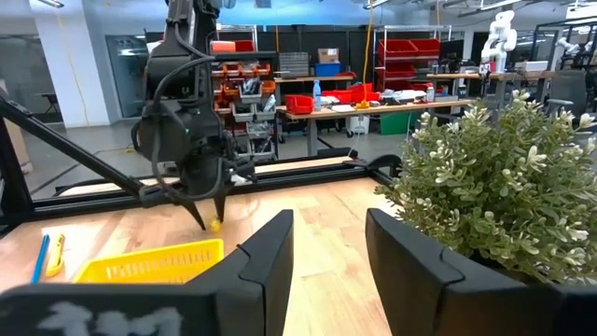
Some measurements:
Sideways adjustment for the yellow tray at <166, 265>, in millimeters?
171 mm to the left.
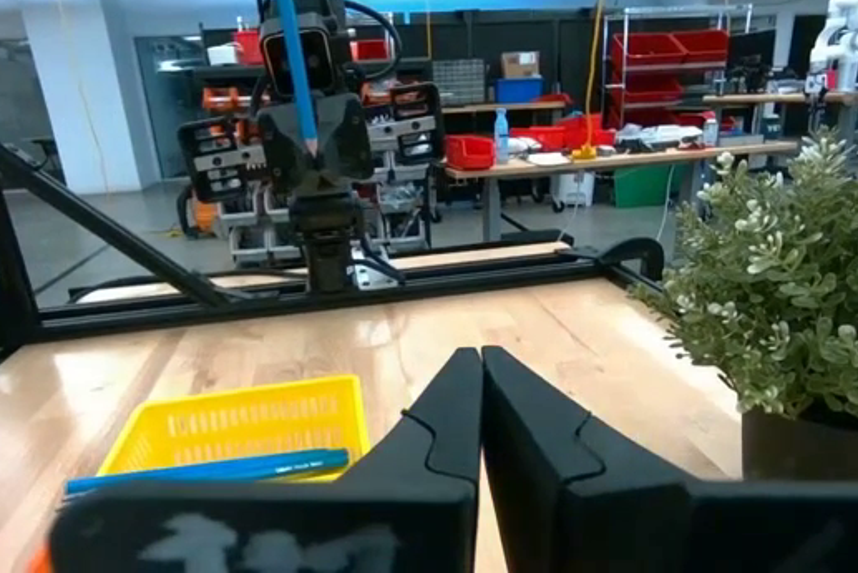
Sideways adjustment for the yellow tray at <296, 416>, in millimeters?
104 mm to the left.
